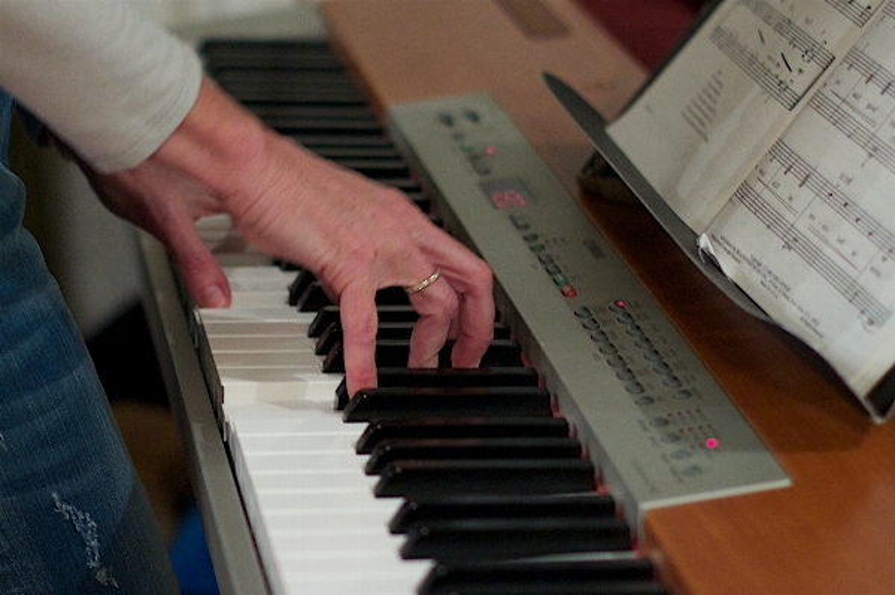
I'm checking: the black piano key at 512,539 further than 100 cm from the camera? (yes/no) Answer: No.
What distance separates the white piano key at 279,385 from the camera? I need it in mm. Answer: About 724 mm from the camera.
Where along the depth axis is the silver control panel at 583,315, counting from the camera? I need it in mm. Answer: It's 741 mm away.
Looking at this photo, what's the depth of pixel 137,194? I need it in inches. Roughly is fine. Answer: It's about 32 in away.
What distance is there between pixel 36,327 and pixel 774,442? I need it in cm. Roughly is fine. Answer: About 30 cm.
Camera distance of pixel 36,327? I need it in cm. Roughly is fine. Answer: 69 cm or so.
